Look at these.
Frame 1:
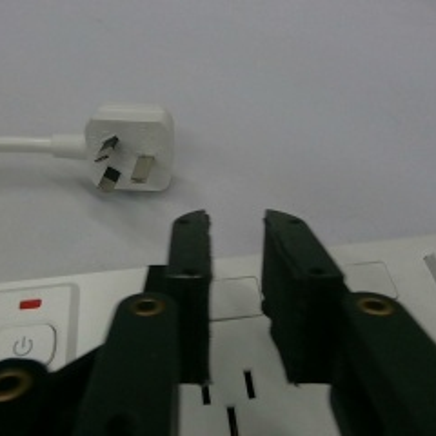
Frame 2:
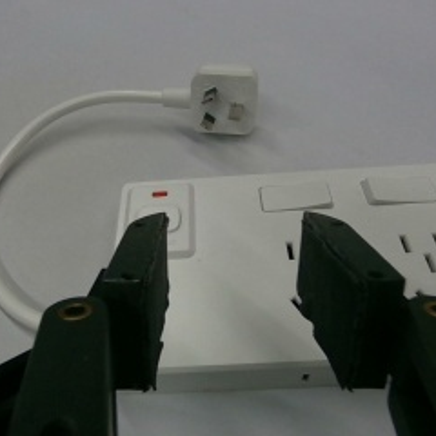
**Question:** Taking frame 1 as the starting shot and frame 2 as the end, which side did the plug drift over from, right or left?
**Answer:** left

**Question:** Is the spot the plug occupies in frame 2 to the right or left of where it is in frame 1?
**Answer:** right

